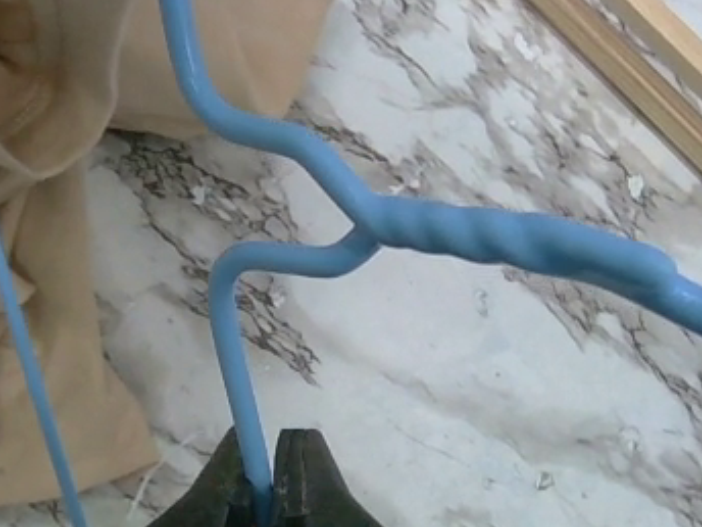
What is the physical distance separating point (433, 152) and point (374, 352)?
3.95 inches

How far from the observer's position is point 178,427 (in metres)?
0.300

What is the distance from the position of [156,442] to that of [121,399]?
2.8 centimetres

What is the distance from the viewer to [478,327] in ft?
1.132

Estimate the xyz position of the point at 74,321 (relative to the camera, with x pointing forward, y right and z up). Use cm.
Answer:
(28.0, -9.8, -2.1)

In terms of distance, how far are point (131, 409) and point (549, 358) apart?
6.98 inches

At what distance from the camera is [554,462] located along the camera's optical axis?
1.083 feet

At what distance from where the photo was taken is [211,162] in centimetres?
34.5

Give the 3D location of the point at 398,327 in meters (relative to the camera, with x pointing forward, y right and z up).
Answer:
(0.337, 0.020, -0.027)

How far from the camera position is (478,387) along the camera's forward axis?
33.5 cm

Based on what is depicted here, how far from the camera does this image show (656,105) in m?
0.396

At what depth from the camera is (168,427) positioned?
0.981 ft

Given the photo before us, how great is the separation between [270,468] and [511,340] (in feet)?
0.790

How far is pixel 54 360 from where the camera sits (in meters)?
0.276

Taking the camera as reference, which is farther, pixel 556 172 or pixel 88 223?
pixel 556 172

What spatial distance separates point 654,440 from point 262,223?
0.191 m

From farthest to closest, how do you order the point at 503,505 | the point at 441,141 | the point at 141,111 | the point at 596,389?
the point at 441,141, the point at 596,389, the point at 503,505, the point at 141,111

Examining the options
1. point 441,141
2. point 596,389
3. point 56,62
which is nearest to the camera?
point 56,62

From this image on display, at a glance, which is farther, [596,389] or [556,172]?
[556,172]

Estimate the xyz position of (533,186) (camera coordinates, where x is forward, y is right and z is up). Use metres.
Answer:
(0.379, 0.083, 0.034)

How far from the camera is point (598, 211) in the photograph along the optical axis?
1.254 ft

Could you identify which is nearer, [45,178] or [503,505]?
[45,178]

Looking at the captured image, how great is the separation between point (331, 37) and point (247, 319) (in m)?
0.144
